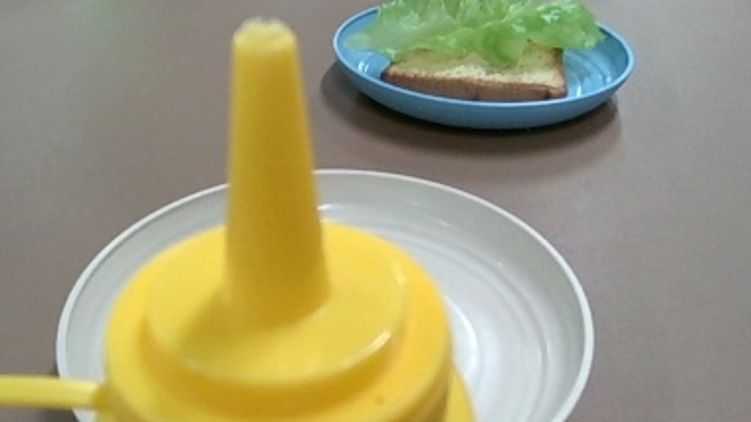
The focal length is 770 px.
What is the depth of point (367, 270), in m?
0.077
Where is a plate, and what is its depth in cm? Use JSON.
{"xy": [522, 319], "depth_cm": 30.7}
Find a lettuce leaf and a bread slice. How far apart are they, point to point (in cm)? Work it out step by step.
Lettuce leaf: at (446, 20), depth ≈ 50.7 cm
Bread slice: at (450, 76), depth ≈ 47.6 cm
Offset across the image ≈ 4.5 cm
Depth offset = 50.7 - 47.6 = 3.1 cm
Straight-line distance = sqrt(offset across the image^2 + depth offset^2) = sqrt(4.5^2 + 3.1^2) = 5.5 cm
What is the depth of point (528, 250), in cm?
32.6
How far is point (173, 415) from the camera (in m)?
0.066
